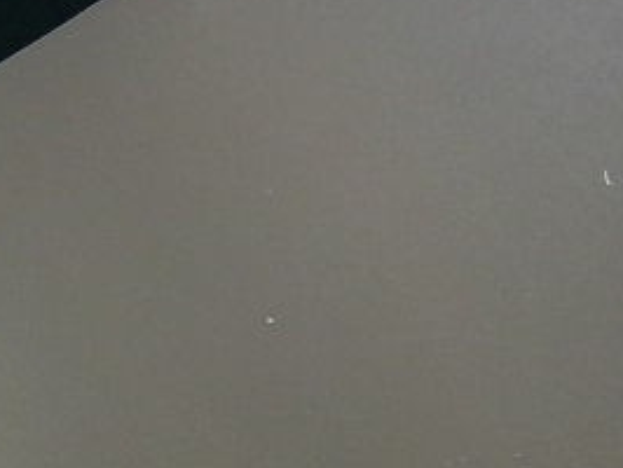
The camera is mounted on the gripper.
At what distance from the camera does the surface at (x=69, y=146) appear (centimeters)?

48.5

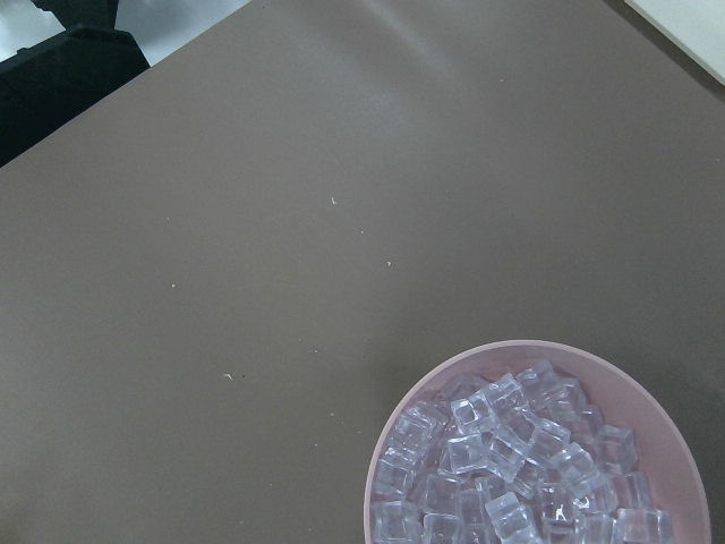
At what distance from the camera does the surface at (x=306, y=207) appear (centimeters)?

44.6

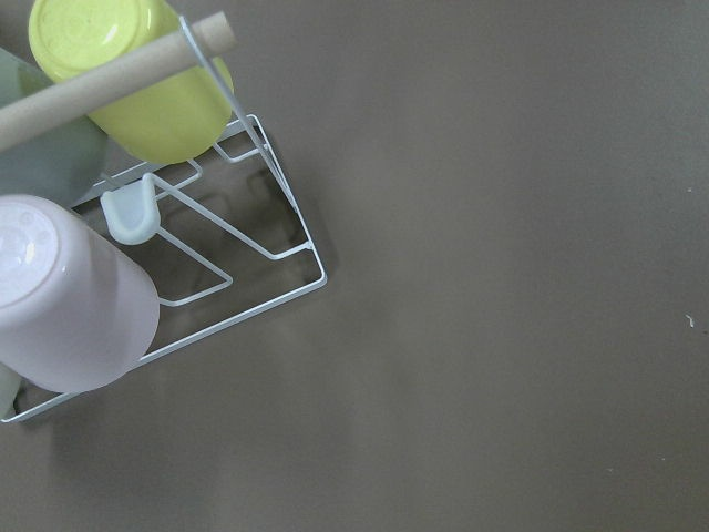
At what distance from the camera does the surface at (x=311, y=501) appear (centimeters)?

31.7

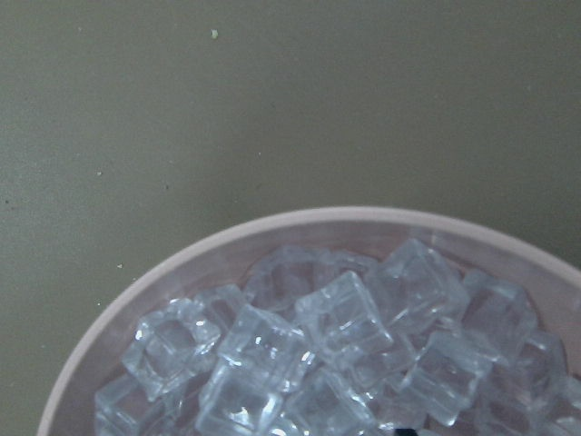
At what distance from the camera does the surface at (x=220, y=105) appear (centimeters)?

20.8

